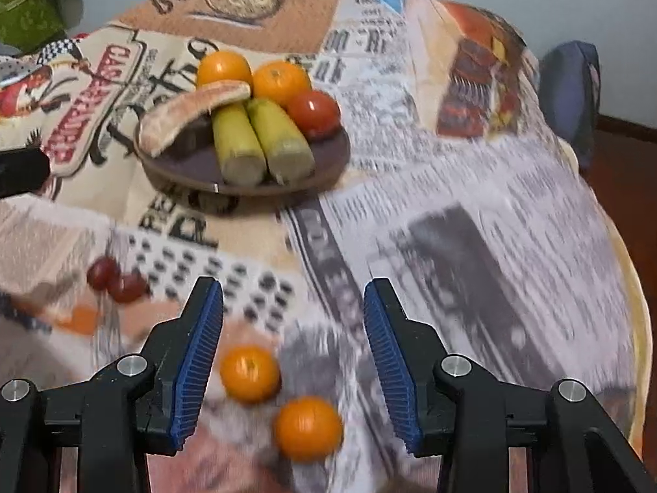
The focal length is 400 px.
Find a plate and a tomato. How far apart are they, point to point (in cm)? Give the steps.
Plate: pixel (188, 162), depth ≈ 33.1 cm
Tomato: pixel (314, 112), depth ≈ 35.7 cm
Difference across the image ≈ 11.7 cm
Depth difference = 35.7 - 33.1 = 2.6 cm
Distance = sqrt(difference across the image^2 + depth difference^2) = sqrt(11.7^2 + 2.6^2) = 12.0 cm
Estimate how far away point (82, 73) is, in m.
0.46
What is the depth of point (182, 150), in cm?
34.4
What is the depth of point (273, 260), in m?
0.28
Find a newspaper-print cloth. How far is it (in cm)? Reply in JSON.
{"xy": [495, 247], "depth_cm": 28.2}
